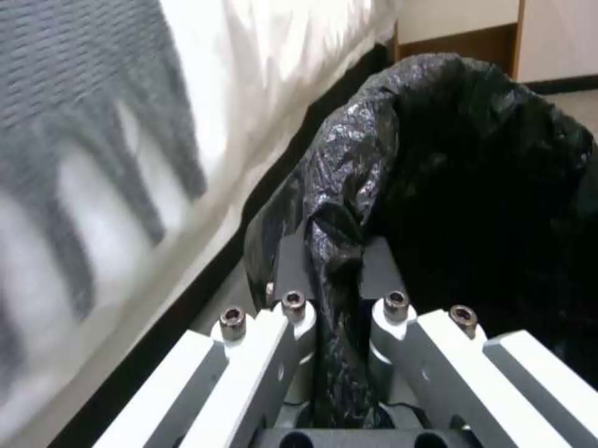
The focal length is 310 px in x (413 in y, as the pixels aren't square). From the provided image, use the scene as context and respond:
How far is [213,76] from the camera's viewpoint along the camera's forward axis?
32.8 centimetres

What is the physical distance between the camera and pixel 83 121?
0.726 ft

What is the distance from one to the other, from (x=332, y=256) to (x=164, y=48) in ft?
0.838

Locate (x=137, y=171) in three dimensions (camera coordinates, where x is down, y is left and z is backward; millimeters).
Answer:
(-35, 134, -251)

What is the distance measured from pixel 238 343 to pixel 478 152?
0.147m

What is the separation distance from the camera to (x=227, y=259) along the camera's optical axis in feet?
1.487

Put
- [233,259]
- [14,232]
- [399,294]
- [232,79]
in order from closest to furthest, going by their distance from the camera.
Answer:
[399,294] < [14,232] < [232,79] < [233,259]

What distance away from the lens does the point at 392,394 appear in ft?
0.318

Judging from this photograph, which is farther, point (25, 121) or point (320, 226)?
point (25, 121)

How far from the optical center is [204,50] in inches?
12.61

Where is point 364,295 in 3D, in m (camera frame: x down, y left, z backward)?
(0.017, -0.021, -0.101)

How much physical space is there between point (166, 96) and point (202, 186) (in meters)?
0.068

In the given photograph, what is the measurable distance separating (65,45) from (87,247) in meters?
0.109

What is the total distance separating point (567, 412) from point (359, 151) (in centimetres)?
8.4

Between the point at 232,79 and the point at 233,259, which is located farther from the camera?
the point at 233,259

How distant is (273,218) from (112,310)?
163 mm

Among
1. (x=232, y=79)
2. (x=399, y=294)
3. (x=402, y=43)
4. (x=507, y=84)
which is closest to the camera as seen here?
(x=399, y=294)

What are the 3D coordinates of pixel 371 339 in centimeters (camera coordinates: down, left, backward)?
(2.7, -2.3, -9.8)

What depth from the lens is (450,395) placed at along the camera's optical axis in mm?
73

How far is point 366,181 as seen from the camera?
120 mm

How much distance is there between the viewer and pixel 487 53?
3.490 feet

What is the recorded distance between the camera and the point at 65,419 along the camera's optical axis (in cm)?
23.0
